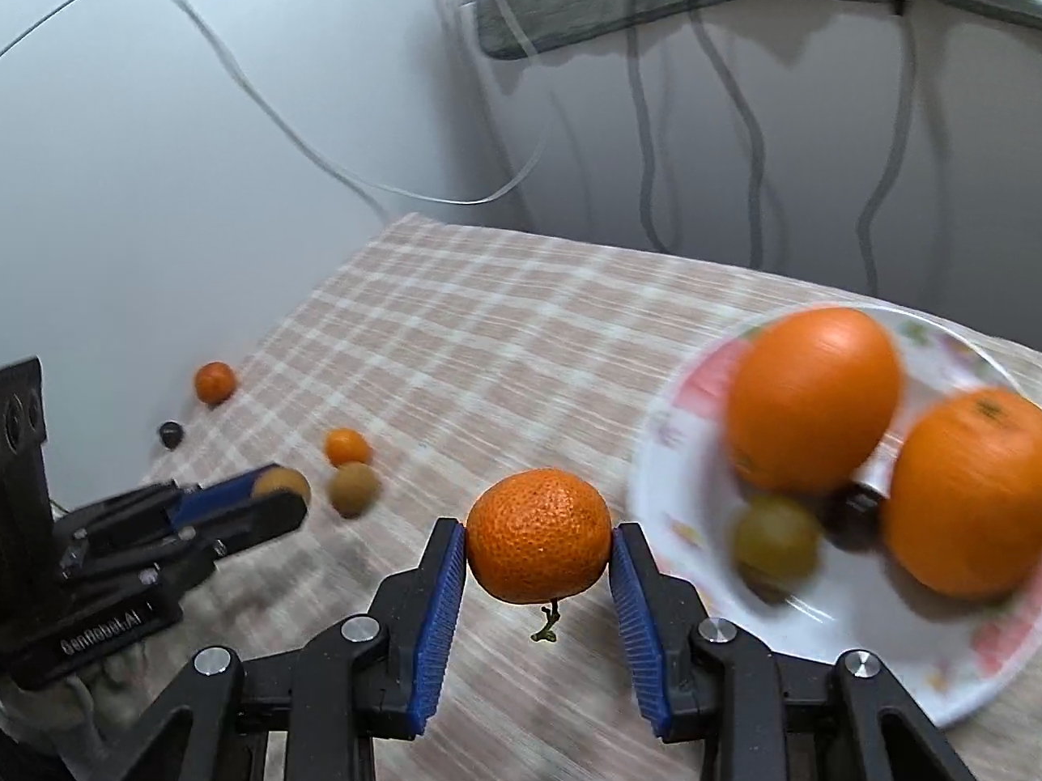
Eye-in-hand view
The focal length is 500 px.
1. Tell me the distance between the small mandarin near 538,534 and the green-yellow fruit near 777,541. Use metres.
~0.085 m
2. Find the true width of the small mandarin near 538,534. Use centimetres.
~3.4 cm
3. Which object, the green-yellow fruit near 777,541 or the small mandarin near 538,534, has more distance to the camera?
the green-yellow fruit
